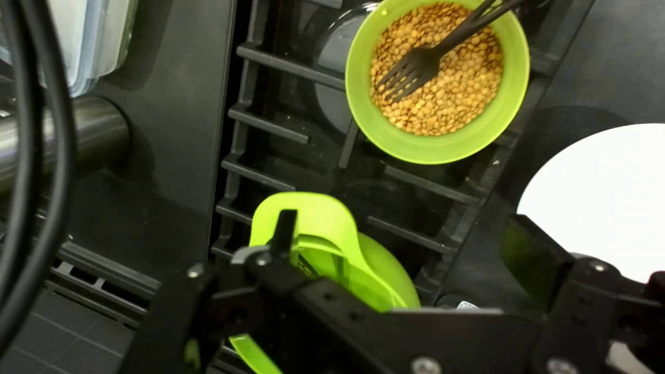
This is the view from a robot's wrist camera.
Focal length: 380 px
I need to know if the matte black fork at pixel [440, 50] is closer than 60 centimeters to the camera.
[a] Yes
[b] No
[a] Yes

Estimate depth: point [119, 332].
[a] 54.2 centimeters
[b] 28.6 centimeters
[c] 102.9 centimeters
[a] 54.2 centimeters

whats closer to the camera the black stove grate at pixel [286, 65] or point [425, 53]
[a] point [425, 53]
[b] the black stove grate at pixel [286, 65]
[a] point [425, 53]

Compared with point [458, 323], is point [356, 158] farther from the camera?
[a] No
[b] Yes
[b] Yes

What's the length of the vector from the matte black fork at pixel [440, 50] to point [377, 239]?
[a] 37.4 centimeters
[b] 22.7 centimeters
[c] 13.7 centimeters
[b] 22.7 centimeters

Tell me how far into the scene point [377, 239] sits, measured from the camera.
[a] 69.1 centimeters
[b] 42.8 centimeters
[b] 42.8 centimeters

